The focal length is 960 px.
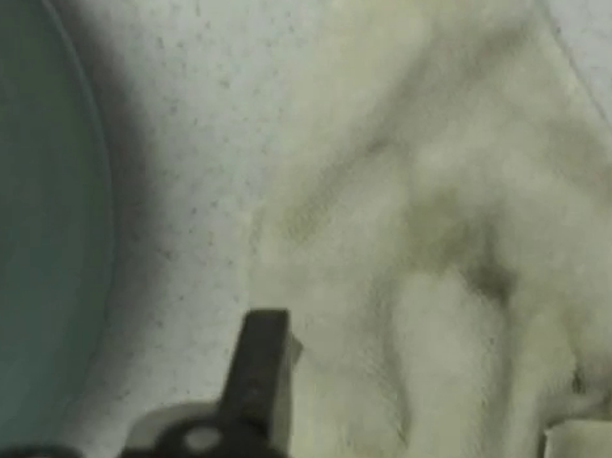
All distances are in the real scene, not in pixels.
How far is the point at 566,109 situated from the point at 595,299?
69 millimetres

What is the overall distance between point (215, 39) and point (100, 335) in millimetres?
104

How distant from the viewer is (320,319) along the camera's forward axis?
330mm

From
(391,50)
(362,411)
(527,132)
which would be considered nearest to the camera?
(391,50)

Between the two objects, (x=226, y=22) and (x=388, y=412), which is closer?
(x=226, y=22)

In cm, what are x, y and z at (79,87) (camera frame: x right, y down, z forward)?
(-6.9, -4.3, 29.6)

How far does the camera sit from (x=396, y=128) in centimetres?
29.9

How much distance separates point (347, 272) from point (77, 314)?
90mm

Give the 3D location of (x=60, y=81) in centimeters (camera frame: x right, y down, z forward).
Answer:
(-7.5, -4.5, 29.9)

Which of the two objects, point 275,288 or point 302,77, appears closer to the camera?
point 302,77

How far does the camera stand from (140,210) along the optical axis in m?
0.32

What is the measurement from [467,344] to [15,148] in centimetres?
16.5

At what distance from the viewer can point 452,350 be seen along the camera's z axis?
336mm

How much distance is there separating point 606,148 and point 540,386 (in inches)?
3.45

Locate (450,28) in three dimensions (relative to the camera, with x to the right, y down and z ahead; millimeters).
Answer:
(46, -64, 301)

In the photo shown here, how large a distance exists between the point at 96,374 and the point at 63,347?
2.0cm

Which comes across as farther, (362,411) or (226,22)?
(362,411)

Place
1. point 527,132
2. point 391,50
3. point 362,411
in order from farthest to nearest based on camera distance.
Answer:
1. point 362,411
2. point 527,132
3. point 391,50

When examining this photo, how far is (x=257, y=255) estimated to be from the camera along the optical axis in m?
0.32

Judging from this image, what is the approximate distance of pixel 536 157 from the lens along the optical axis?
0.32 meters

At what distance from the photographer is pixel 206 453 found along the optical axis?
114 mm

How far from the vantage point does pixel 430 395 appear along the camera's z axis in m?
0.34

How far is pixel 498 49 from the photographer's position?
0.31m
